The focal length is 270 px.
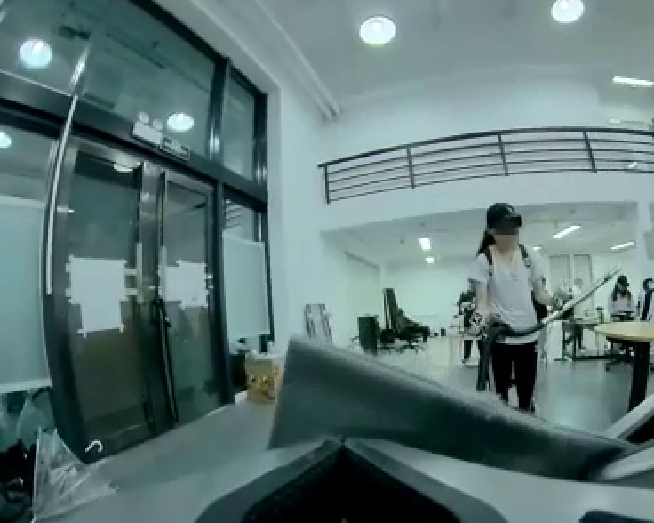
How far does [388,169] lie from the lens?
15.271 ft

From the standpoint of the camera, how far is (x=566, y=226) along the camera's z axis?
438.6cm

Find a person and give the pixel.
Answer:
(503, 301)

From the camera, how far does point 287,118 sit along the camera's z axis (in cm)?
423.4

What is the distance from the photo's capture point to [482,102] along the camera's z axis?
4086mm

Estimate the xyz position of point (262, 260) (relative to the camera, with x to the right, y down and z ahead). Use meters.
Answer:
(-0.931, -0.024, 3.803)

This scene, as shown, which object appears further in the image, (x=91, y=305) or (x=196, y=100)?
(x=196, y=100)

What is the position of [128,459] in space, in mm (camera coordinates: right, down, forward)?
(-1545, 1428, 1412)

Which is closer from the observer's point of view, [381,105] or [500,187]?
[500,187]

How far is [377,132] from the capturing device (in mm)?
4866

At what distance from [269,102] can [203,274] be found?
125.35 inches

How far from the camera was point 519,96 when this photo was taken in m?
3.806

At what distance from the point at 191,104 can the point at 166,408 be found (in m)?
3.421

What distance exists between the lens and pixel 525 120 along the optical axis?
147.42 inches

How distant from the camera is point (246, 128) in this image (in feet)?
13.057

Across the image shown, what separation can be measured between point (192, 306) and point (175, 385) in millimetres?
800

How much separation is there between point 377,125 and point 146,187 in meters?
4.146

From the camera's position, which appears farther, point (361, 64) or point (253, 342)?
point (361, 64)
